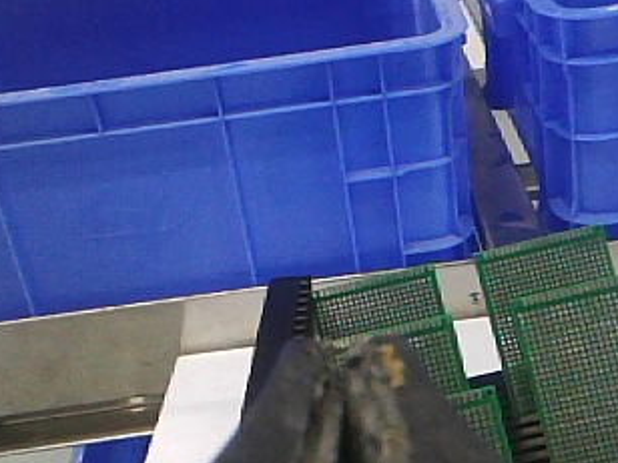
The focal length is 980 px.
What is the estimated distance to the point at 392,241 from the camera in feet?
1.944

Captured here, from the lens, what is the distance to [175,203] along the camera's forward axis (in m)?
0.578

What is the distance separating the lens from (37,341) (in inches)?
24.06

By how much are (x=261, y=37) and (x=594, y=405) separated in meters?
0.527

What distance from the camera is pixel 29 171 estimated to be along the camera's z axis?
0.566 m

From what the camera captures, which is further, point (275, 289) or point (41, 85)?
point (41, 85)

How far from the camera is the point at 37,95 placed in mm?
543

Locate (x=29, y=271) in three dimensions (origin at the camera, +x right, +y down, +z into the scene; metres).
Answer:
(-0.168, 0.024, 0.601)

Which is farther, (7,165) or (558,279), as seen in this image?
(7,165)

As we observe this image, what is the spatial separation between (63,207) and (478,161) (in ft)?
0.970

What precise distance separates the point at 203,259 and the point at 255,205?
0.049 m

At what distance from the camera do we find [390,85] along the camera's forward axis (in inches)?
21.23

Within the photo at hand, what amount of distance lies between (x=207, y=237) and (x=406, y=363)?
19.04 inches

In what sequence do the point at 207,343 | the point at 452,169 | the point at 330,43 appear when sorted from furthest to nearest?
the point at 330,43, the point at 207,343, the point at 452,169

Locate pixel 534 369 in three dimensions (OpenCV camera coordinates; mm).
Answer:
(89, 55, 390)

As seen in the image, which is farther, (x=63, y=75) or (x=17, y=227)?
(x=63, y=75)

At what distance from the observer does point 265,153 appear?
22.12 inches

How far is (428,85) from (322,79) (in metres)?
0.059

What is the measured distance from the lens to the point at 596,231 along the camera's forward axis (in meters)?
0.435

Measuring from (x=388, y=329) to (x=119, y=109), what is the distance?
0.212m

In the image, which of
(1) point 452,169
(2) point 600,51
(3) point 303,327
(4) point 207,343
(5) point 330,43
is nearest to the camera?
(3) point 303,327

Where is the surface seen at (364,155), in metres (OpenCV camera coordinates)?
(0.032, -0.044, 0.563)

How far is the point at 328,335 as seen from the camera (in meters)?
0.452
